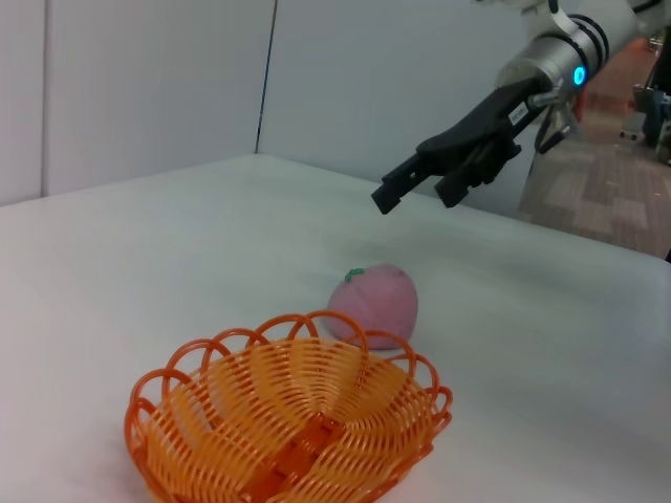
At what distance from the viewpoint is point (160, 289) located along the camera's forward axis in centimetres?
44.7

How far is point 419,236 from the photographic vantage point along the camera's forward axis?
26.18 inches

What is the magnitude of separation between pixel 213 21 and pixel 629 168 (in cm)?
333.8

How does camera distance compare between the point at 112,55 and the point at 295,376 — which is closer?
the point at 295,376

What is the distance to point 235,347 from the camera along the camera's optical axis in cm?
39.2

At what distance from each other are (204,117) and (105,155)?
0.16 meters

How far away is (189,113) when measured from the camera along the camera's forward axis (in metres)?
0.73

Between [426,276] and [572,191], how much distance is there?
252.1 centimetres

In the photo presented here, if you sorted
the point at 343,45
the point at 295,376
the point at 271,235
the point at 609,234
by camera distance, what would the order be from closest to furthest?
the point at 295,376
the point at 271,235
the point at 343,45
the point at 609,234

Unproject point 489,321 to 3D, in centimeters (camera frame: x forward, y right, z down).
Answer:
(48.9, 12.3, 5.1)

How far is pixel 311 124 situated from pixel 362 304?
19.86 inches

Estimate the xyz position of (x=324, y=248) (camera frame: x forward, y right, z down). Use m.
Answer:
(0.580, -0.004, -0.005)

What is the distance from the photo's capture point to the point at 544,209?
2.48 m

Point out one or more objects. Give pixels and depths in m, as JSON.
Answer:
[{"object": "peach", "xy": [374, 305], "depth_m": 0.399}, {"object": "basket", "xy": [288, 424], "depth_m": 0.314}]

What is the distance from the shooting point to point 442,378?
1.301 feet

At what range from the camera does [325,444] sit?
1.003 feet

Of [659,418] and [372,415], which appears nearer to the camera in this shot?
[372,415]

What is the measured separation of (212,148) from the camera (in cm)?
79.2
